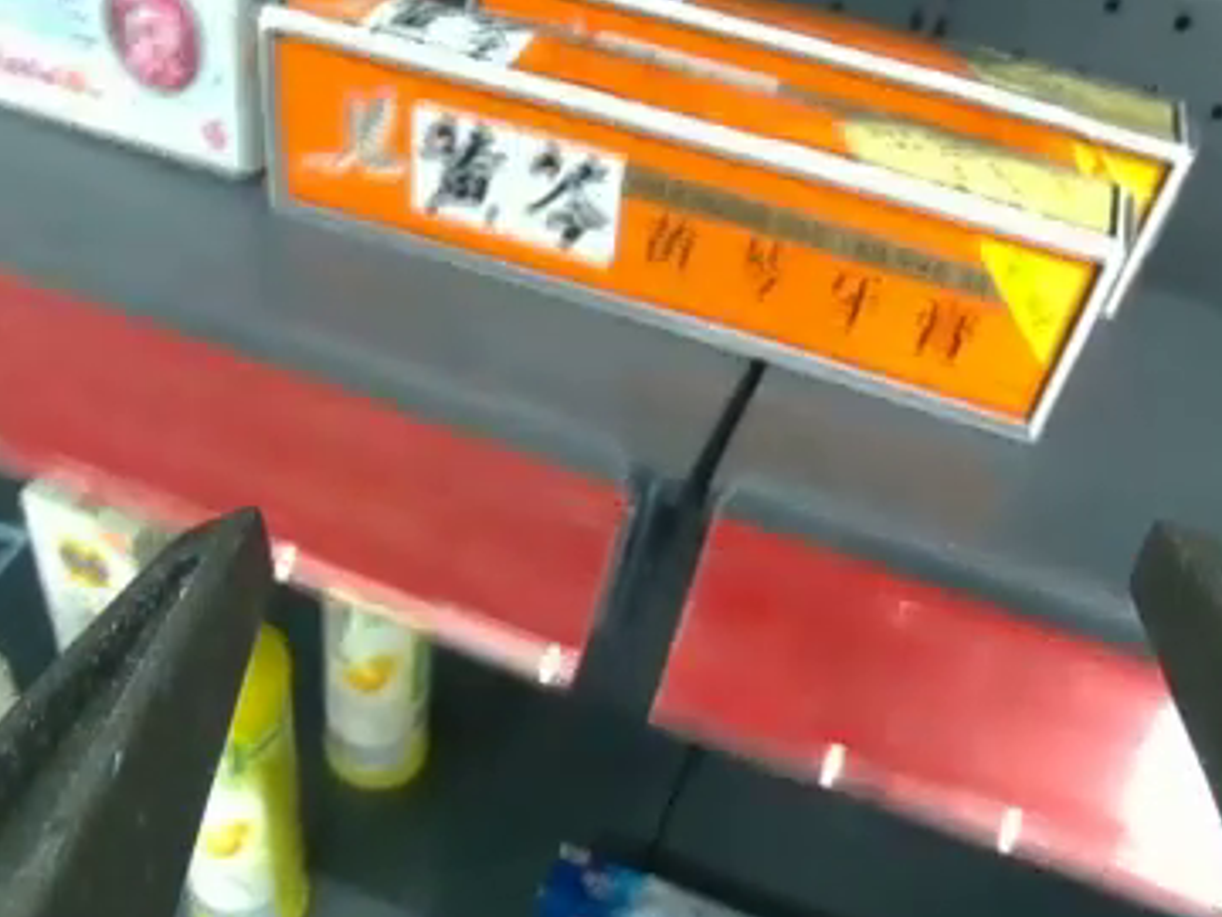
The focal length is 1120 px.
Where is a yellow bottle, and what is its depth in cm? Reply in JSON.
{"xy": [378, 667], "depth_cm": 57.4}
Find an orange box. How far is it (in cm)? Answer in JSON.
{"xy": [860, 246], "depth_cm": 23.3}
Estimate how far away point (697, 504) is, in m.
0.225
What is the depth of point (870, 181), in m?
0.225
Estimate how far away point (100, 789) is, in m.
0.087
